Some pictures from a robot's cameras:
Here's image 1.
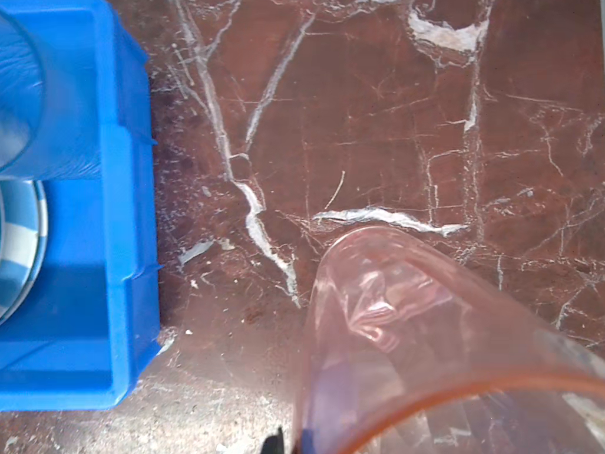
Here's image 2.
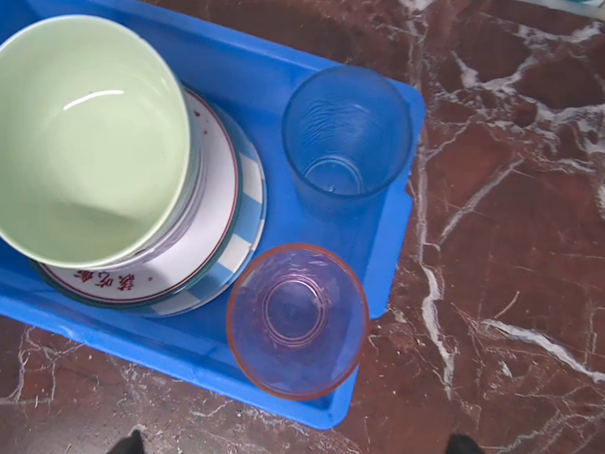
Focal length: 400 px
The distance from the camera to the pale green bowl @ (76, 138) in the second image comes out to 312 millimetres.
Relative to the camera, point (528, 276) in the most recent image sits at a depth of 393 millimetres.
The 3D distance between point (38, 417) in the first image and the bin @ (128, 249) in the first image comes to 223 millimetres.
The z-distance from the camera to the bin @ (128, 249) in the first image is 246 millimetres.
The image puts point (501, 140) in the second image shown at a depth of 414 millimetres.
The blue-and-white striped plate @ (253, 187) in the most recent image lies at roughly 371 millimetres from the camera.
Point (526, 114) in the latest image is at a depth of 420 millimetres.
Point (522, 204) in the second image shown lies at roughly 404 millimetres from the camera.
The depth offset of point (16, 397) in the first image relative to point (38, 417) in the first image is -103 millimetres.
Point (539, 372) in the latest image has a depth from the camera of 379 millimetres.
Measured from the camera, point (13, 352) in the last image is 363 millimetres away.
